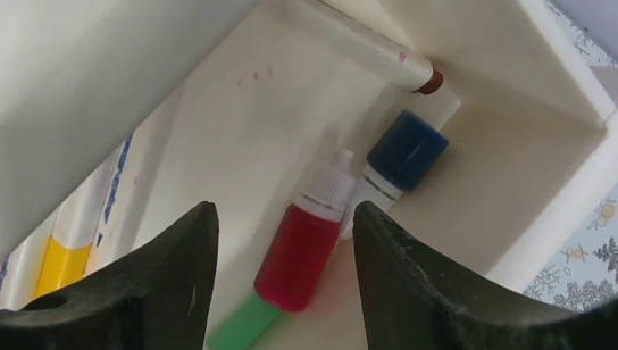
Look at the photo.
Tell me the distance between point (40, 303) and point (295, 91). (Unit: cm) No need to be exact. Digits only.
13
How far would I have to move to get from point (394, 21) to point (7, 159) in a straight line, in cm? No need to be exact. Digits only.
14
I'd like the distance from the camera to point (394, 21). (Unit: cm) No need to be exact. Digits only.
19
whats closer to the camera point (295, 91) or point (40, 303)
point (40, 303)
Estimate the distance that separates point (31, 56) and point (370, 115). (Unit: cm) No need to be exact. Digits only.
13
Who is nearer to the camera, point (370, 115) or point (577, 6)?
point (370, 115)
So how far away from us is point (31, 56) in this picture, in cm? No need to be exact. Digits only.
8
